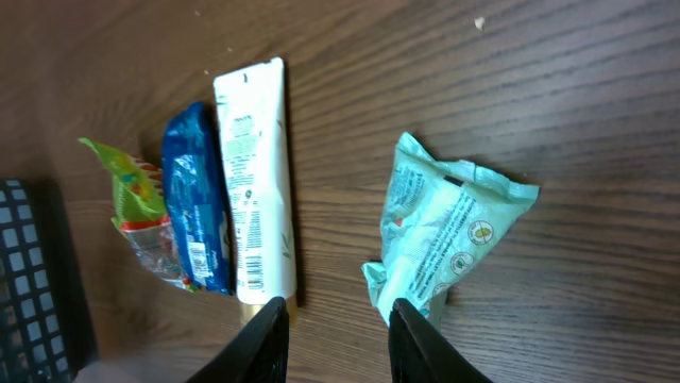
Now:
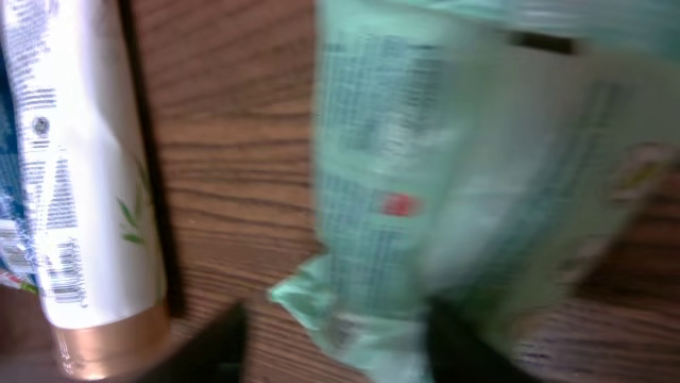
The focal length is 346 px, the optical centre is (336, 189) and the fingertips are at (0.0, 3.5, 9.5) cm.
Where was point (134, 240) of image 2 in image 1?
[287, 256]
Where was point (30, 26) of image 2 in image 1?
[243, 141]
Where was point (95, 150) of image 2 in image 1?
[273, 207]
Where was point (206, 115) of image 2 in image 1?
[331, 187]
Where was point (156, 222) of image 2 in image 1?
[294, 246]
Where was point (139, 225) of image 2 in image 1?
[289, 247]
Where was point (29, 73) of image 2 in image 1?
[242, 166]
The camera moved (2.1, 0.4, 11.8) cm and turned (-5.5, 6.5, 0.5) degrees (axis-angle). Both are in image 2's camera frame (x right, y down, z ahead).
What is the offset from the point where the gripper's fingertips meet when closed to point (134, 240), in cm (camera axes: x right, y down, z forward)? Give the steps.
Same point in image 1: (287, 256)
Lens distortion: small
Without the rotation = (287, 256) rotated by (5.5, -6.5, -0.5) degrees = (248, 224)
Disparity in x = 248 − 134 = 114 px
Pixels from centre = 248 − 336 = -88 px
Depth = (focal length × move right − pixels from centre × move ahead) ÷ disparity = (346 × 2.1 − (-88) × 11.8) ÷ 114 = (726.6 − (-1038.4)) ÷ 114 = 1765 ÷ 114 = 15.5 cm
Right of the camera ≈ -9.2 cm
Down from the camera ≈ 2.3 cm
Offset = (right, down, depth) − fingertips = (-9.2, 2.3, 15.5) − (0.0, 3.5, 9.5) = (-9.2, -1.2, 6.0) cm
Would closing now pinch that exact spot? no
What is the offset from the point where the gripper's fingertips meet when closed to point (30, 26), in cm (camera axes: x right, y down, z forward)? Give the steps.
Same point in image 1: (243, 141)
Lens distortion: small
Without the rotation = (243, 141) rotated by (5.5, -6.5, -0.5) degrees = (197, 105)
Disparity in x = 197 − 30 = 167 px
Pixels from centre = 197 − 336 = -139 px
Depth = (focal length × move right − pixels from centre × move ahead) ÷ disparity = (346 × 2.1 − (-139) × 11.8) ÷ 167 = (726.6 − (-1640.2)) ÷ 167 = 2366.8 ÷ 167 = 14.2 cm
Right of the camera ≈ -12.7 cm
Down from the camera ≈ -6.8 cm
Offset = (right, down, depth) − fingertips = (-12.7, -6.8, 14.2) − (0.0, 3.5, 9.5) = (-12.7, -10.3, 4.7) cm
Would closing now pinch that exact spot? no
